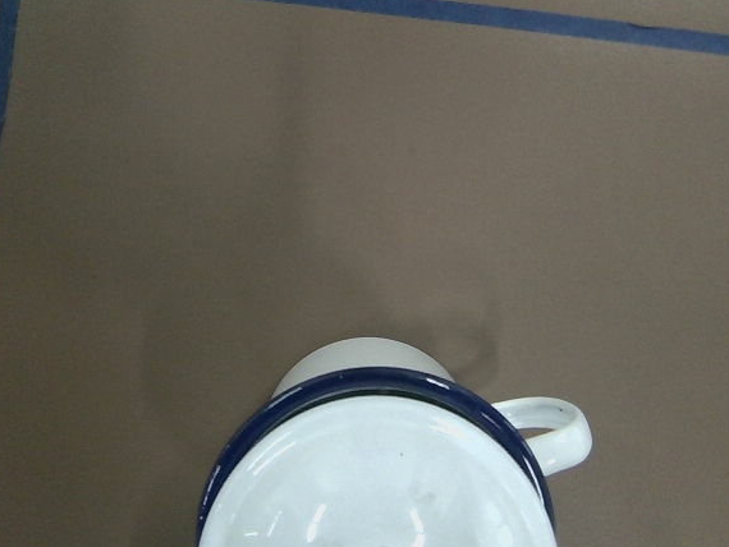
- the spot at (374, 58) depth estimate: 28 centimetres
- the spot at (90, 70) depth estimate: 28 centimetres
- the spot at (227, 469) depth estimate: 18 centimetres
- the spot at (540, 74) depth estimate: 28 centimetres
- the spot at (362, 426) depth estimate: 16 centimetres
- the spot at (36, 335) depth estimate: 28 centimetres
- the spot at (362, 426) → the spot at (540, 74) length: 20 centimetres
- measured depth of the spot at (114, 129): 28 centimetres
